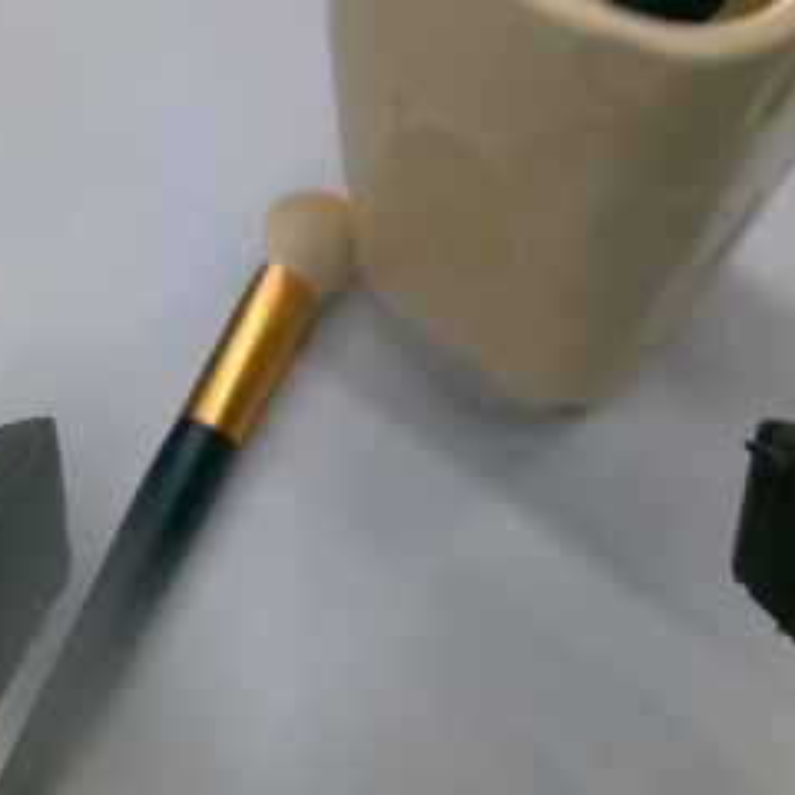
Input: Let's figure out how wide the gold ferrule @ (269, 322) is. Report lengths in cm.
Output: About 1.7 cm, judging by the image.
Input: Give me the longest visible dimension of the gold ferrule @ (269, 322). Report lengths in cm.
Output: 4.5 cm or so.
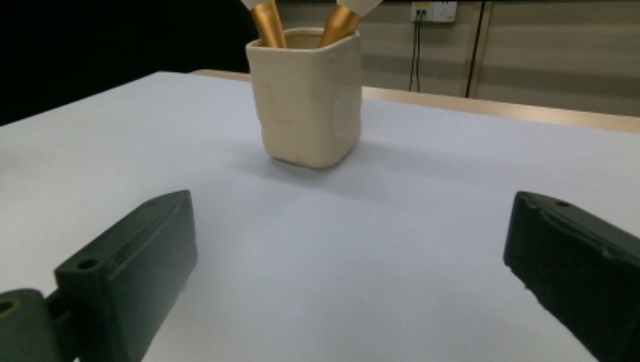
Input: Let's figure out how wide the cup is. Report lengths in cm.
Output: About 9.9 cm, judging by the image.
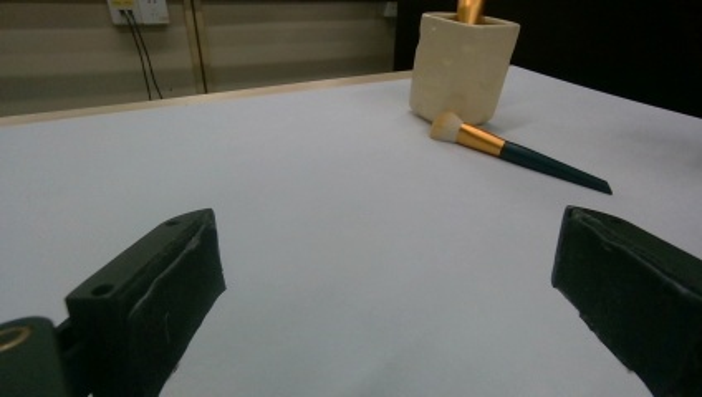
Input: Let's figure out how wide the square cream ceramic cup is. Report lengths in cm.
Output: About 9.9 cm, judging by the image.
